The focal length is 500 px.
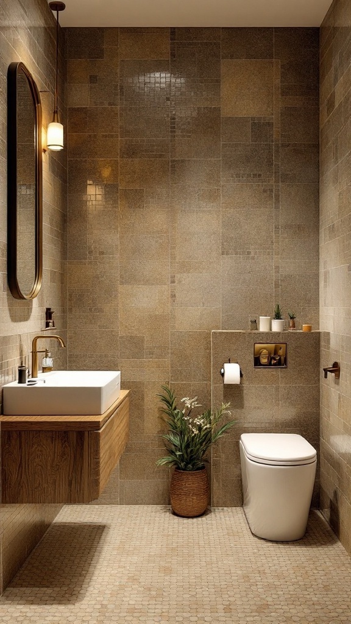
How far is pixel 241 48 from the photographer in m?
3.11

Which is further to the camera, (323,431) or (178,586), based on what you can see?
(323,431)

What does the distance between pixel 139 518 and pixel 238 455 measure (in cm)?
69

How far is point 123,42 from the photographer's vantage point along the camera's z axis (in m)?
3.12

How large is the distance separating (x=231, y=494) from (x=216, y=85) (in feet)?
8.30

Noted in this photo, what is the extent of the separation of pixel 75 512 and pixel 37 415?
120 cm

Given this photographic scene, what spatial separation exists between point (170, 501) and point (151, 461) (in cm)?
28

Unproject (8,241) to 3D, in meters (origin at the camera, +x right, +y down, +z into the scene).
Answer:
(-0.73, -0.31, 2.18)

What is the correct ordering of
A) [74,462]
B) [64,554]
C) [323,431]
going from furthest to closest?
[323,431], [64,554], [74,462]

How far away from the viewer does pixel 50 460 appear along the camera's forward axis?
79.4 inches

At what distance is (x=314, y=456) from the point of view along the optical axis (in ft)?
8.27

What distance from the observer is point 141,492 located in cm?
311

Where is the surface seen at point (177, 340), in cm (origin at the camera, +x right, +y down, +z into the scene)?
(1, 18, 312)

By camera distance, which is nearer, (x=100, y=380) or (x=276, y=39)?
(x=100, y=380)

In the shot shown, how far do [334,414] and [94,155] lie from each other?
6.94 feet

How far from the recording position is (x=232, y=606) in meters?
2.04

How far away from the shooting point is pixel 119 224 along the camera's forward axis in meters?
3.14

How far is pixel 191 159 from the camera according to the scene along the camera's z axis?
3121 millimetres

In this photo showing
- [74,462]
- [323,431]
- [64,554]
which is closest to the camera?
[74,462]

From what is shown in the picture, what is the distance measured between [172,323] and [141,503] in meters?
1.14

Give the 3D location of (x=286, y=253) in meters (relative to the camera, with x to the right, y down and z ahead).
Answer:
(0.70, -0.37, 3.13)

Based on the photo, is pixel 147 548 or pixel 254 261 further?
pixel 254 261

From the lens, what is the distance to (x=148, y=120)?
10.2 feet
